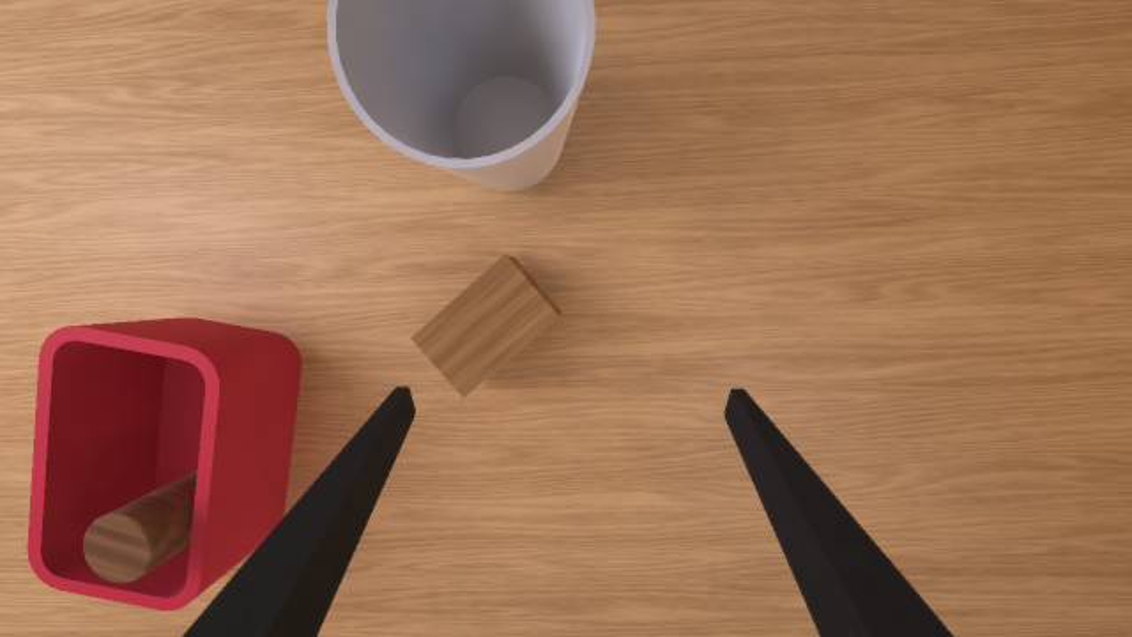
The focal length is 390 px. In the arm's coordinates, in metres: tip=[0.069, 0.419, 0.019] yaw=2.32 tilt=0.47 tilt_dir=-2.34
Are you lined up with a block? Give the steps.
Block: pixel (487, 324)
Going straight down, the gripper lands at: (573, 356)
Error right in the picture ≈ -0.040 m
Error up in the picture ≈ 0.021 m
Picture right, in the arm's axes = (cos(yaw), sin(yaw)) = (cos(2.32), sin(2.32)) = (-0.681, 0.732)
Picture up, in the arm's axes = (-sin(yaw), cos(yaw)) = (-0.732, -0.681)
Move = error right × picture right + error up × picture up = -0.040 × (-0.681, 0.732) + 0.021 × (-0.732, -0.681) = (0.012, -0.044) m
Goal = tip + move = (0.069, 0.419) + (0.012, -0.044) = (0.081, 0.375) m
Length of the move = √(0.012² + (-0.044)²) = 0.046 m
Lined up (within 0.02 m)? 0.046 ≥ 0.02, so no
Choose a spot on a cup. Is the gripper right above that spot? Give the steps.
Cup: pixel (466, 80)
Going straight down, the gripper lands at: (573, 356)
Error right in the picture ≈ -0.056 m
Error up in the picture ≈ 0.144 m
Picture right, in the arm's axes = (cos(yaw), sin(yaw)) = (cos(2.32), sin(2.32)) = (-0.681, 0.732)
Picture up, in the arm's axes = (-sin(yaw), cos(yaw)) = (-0.732, -0.681)
Move = error right × picture right + error up × picture up = -0.056 × (-0.681, 0.732) + 0.144 × (-0.732, -0.681) = (-0.067, -0.139) m
Goal = tip + move = (0.069, 0.419) + (-0.067, -0.139) = (0.002, 0.280) m
Length of the move = √((-0.067)² + (-0.139)²) = 0.154 m
Lined up (within 0.02 m)? 0.154 ≥ 0.02, so no
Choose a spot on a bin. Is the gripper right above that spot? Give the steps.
Bin: pixel (151, 441)
Going straight down, the gripper lands at: (573, 356)
Error right in the picture ≈ -0.244 m
Error up in the picture ≈ -0.052 m
Picture right, in the arm's axes = (cos(yaw), sin(yaw)) = (cos(2.32), sin(2.32)) = (-0.681, 0.732)
Picture up, in the arm's axes = (-sin(yaw), cos(yaw)) = (-0.732, -0.681)
Move = error right × picture right + error up × picture up = -0.244 × (-0.681, 0.732) + (-0.052) × (-0.732, -0.681) = (0.204, -0.143) m
Goal = tip + move = (0.069, 0.419) + (0.204, -0.143) = (0.273, 0.276) m
Length of the move = √(0.204² + (-0.143)²) = 0.249 m
Lined up (within 0.02 m)? 0.249 ≥ 0.02, so no
